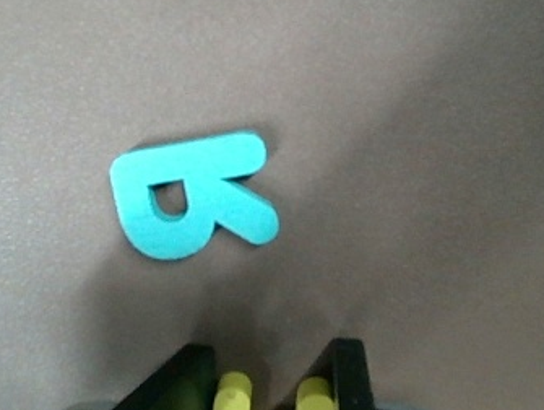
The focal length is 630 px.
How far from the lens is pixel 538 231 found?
5.97 inches

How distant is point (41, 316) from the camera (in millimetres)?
151

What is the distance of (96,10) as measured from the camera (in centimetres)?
13.6

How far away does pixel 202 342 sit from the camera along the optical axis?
0.507 ft

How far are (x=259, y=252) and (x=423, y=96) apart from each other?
2.08 inches

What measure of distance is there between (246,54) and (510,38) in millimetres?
61

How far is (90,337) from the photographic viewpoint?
153 millimetres

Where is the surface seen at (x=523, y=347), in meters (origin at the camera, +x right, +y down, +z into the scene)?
(0.064, 0.036, 0.158)

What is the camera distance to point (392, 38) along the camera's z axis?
140mm

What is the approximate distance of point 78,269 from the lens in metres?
0.149

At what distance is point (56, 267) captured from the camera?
0.488 ft

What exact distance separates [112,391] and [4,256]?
1.61 inches

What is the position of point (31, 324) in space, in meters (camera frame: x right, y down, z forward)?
(-0.056, 0.027, 0.152)

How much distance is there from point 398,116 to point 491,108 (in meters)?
0.022

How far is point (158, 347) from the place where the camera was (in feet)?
0.506

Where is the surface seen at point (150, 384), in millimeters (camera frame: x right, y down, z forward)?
(-26, 38, 140)

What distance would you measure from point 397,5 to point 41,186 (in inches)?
3.54

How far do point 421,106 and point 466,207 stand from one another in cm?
2.7
